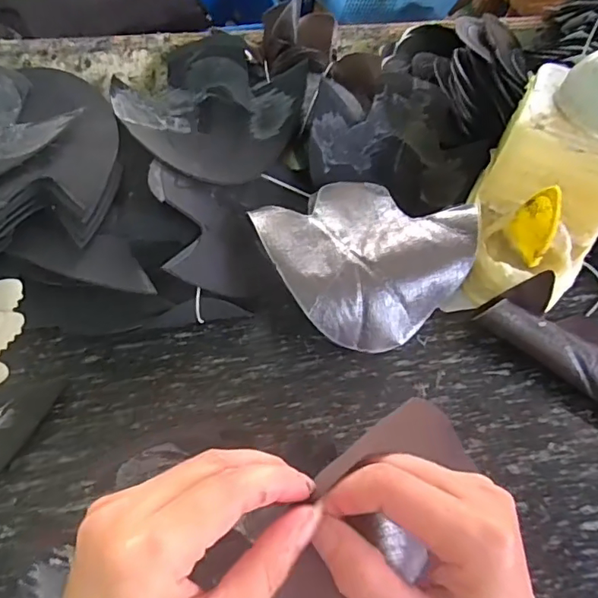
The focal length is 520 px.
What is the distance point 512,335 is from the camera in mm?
424

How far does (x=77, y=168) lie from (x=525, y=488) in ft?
1.325

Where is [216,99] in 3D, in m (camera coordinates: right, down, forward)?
(-0.080, -0.194, 0.486)

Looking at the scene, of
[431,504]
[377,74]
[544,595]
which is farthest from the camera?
[377,74]

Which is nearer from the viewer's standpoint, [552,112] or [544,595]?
[544,595]

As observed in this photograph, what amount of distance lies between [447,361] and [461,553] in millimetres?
237

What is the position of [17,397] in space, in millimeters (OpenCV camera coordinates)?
(-203, 71, 359)

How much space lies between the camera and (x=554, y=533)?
359mm

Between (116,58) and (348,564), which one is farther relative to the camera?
(116,58)

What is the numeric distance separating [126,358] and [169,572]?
0.806 ft

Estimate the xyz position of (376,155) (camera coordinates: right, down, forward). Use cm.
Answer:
(7.3, -13.7, 49.1)

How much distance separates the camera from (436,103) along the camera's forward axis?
498 millimetres

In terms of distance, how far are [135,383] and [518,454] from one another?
0.284m

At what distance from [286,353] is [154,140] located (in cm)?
21.8

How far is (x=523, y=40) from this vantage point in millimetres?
592

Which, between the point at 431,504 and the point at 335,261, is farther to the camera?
the point at 335,261

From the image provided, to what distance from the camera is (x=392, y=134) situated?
48.4cm

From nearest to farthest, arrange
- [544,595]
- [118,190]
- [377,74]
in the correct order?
1. [544,595]
2. [118,190]
3. [377,74]

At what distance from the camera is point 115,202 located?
0.411m

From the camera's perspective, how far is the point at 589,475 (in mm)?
390

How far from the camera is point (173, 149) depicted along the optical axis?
43.8 cm

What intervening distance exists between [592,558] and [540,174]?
0.913 ft

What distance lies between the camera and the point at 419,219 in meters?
0.444
